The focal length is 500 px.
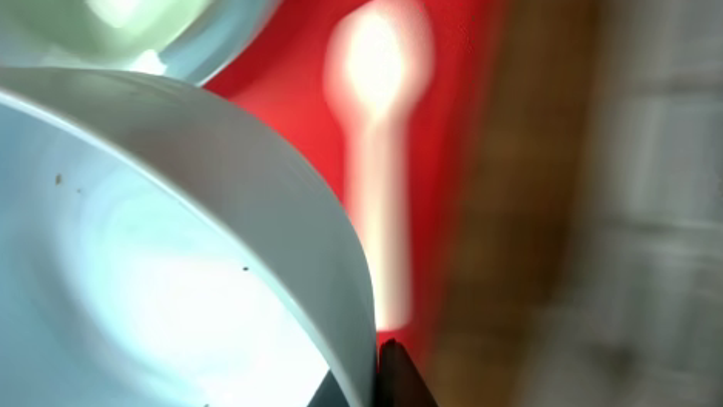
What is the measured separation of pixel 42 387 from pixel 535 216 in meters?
0.212

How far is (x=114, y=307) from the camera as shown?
12.2 centimetres

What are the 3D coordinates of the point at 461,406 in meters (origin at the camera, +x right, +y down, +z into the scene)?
(0.054, 0.108, 0.270)

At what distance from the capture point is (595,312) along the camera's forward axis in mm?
253

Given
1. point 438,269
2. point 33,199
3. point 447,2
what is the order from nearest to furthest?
point 33,199 → point 447,2 → point 438,269

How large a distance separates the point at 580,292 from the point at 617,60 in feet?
0.379

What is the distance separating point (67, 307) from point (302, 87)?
0.161 m

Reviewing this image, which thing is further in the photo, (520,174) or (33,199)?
(520,174)

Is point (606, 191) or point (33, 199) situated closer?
point (33, 199)

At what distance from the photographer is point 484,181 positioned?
0.250 m

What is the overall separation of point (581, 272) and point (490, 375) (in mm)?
72

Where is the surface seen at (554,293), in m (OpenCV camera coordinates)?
(0.098, 0.046, 0.255)

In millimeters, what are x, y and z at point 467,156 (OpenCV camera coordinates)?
(53, -24, 248)

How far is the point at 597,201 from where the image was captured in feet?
0.803

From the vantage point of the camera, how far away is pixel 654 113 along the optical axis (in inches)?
9.25

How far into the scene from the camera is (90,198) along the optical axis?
0.375 ft

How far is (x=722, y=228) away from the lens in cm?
23.9

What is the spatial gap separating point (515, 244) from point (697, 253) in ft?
0.288

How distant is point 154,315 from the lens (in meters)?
0.122

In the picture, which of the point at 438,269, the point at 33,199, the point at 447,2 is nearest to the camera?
the point at 33,199

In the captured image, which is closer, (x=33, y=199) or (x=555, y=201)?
(x=33, y=199)

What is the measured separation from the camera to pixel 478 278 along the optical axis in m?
0.258

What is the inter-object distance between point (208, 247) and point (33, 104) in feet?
0.201
